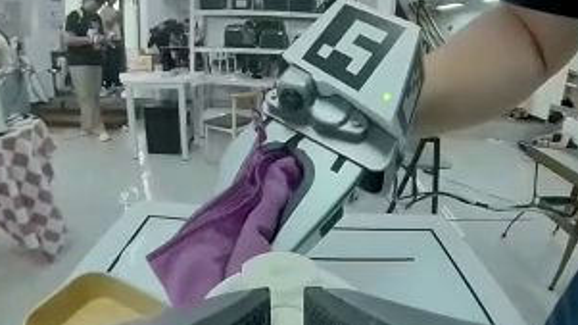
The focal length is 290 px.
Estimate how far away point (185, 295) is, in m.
0.145
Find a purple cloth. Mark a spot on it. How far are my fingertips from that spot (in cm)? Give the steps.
Where the fingertips would meet: pixel (304, 287), depth ≈ 11.0 cm
Purple cloth: pixel (235, 227), depth ≈ 16.8 cm
Forward = object depth − fingertip depth = 16.8 − 11.0 = 5.8 cm
Right of the fingertips ≈ -3.7 cm
Down from the fingertips ≈ -0.9 cm
Straight-line distance = √(forward² + right² + down²) = √(5.8² + (-3.7)² + (-0.9)²) = 6.9 cm
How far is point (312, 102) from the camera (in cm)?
20.1
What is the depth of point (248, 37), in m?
3.407
